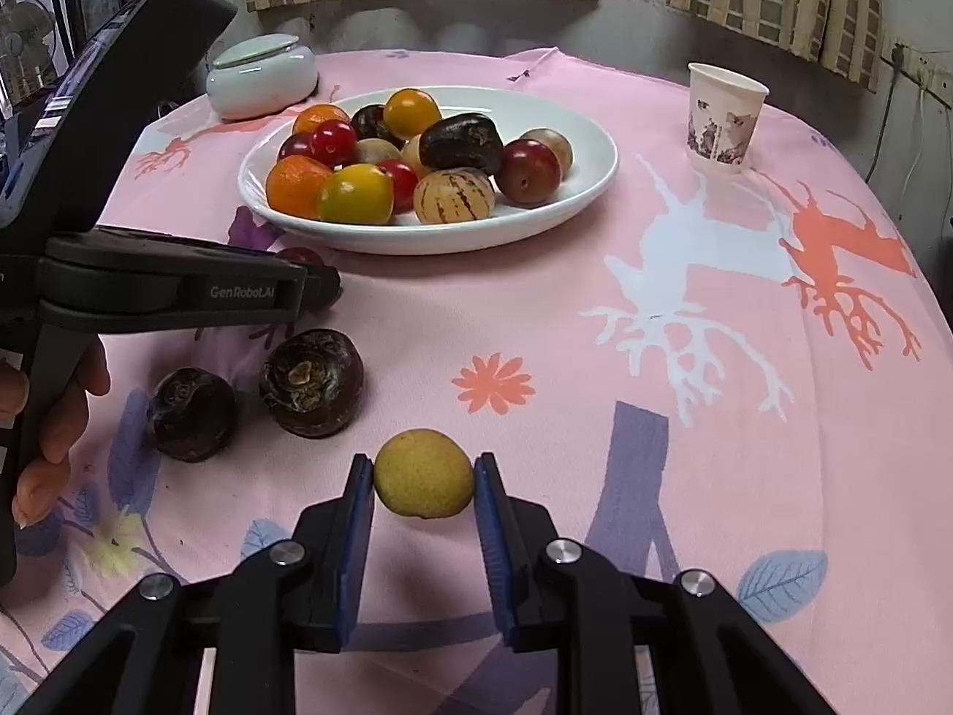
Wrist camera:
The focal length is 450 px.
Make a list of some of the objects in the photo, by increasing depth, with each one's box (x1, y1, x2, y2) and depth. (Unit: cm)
1. dark brown round fruit: [148, 367, 238, 463]; 15.7 cm
2. dark brown round fruit: [259, 329, 364, 439]; 16.3 cm
3. striped beige fruit: [414, 168, 496, 224]; 20.6 cm
4. black oblong fruit: [419, 113, 504, 175]; 21.0 cm
5. yellow tomato: [316, 164, 393, 225]; 21.5 cm
6. orange tomato: [265, 155, 333, 219]; 23.1 cm
7. dark brown round fruit: [496, 139, 562, 207]; 23.4 cm
8. red cherry tomato: [311, 120, 358, 168]; 24.3 cm
9. red cherry tomato: [377, 159, 419, 215]; 24.5 cm
10. white paper cup: [687, 63, 769, 173]; 25.1 cm
11. red cherry tomato: [278, 132, 315, 160]; 26.4 cm
12. white oval plate: [239, 86, 619, 255]; 26.5 cm
13. orange tomato: [384, 88, 442, 140]; 27.0 cm
14. orange tomato: [292, 104, 351, 134]; 28.6 cm
15. black oblong fruit: [352, 105, 404, 148]; 28.9 cm

